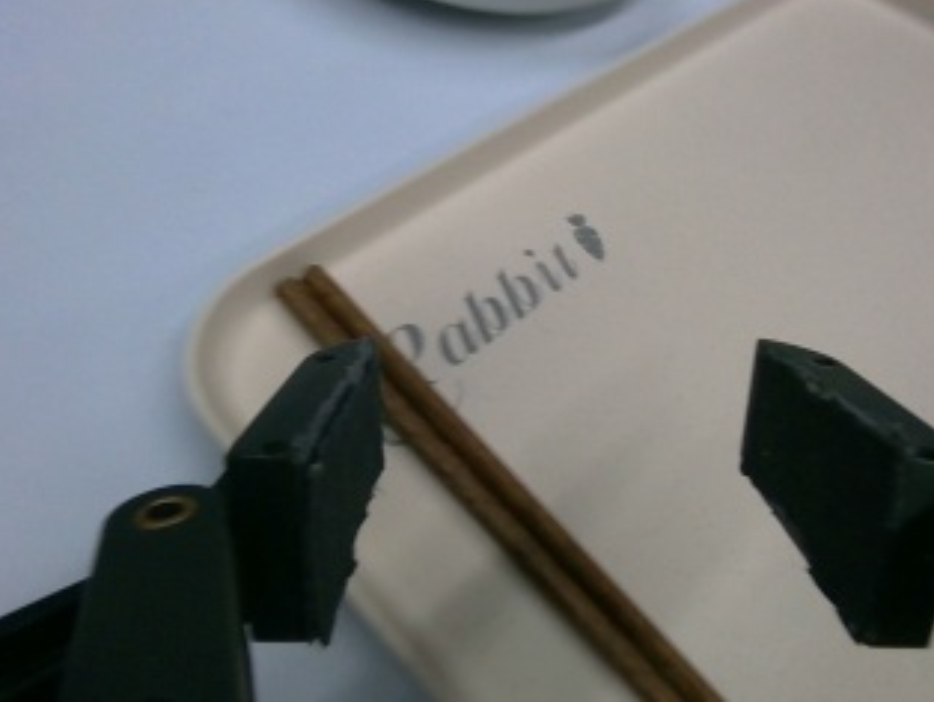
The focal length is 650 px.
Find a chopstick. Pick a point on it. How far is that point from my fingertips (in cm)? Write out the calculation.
Where the fingertips would meet: pixel (563, 388), depth ≈ 11.4 cm
Chopstick: pixel (599, 608), depth ≈ 15.2 cm
Ahead = object depth - fingertip depth = 15.2 - 11.4 = 3.8 cm
Right of the fingertips ≈ 1.2 cm
Down from the fingertips ≈ 5.5 cm
Straight-line distance = √(ahead² + right² + down²) = √(3.8² + 1.2² + 5.5²) = 6.8 cm
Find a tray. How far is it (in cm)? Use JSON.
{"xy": [840, 182], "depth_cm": 24.9}
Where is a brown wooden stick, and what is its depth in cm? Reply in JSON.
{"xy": [417, 394], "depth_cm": 17.6}
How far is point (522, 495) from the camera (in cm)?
16.3
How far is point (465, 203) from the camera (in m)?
0.220
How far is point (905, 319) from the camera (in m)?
0.214
